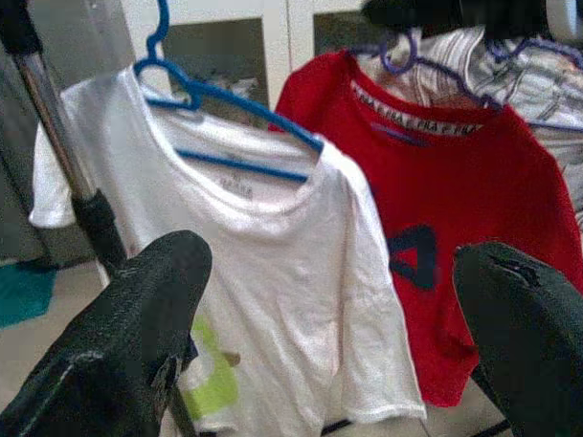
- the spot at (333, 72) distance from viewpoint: 44.9 cm
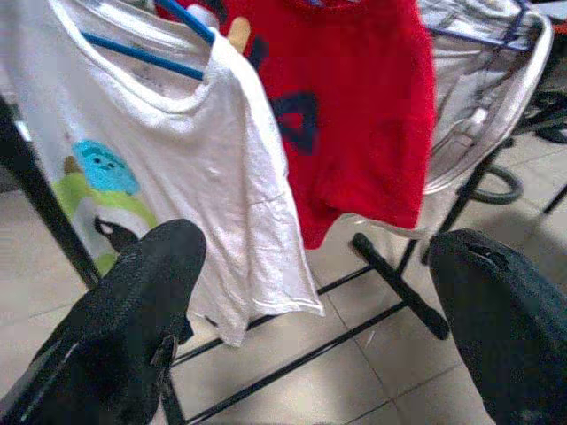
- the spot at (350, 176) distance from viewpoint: 38.6 cm
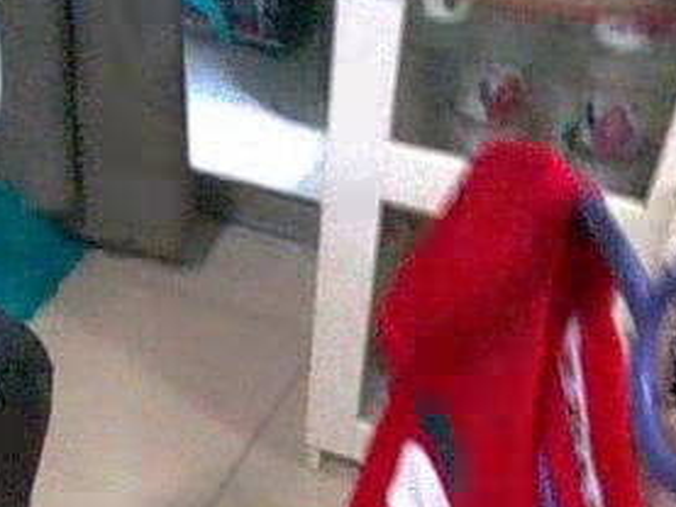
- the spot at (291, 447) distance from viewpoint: 123.5 cm
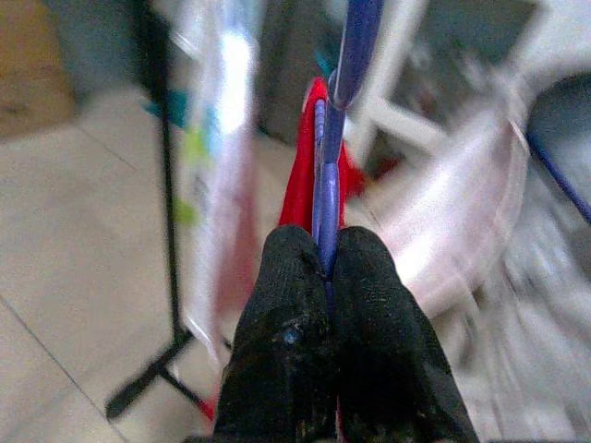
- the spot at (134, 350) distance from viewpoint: 83.8 cm
